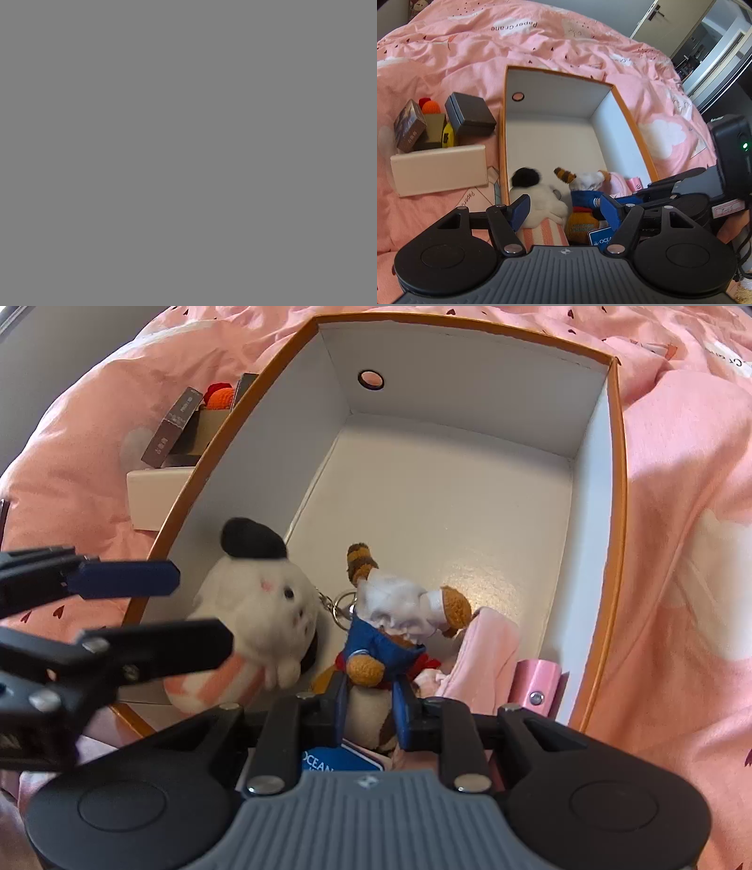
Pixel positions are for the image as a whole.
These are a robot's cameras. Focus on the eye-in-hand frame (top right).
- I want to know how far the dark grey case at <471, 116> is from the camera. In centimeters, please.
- 22 centimeters
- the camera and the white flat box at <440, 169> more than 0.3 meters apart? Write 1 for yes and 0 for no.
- 0
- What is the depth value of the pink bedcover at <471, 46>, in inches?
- 13 inches
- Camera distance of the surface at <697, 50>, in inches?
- 80 inches
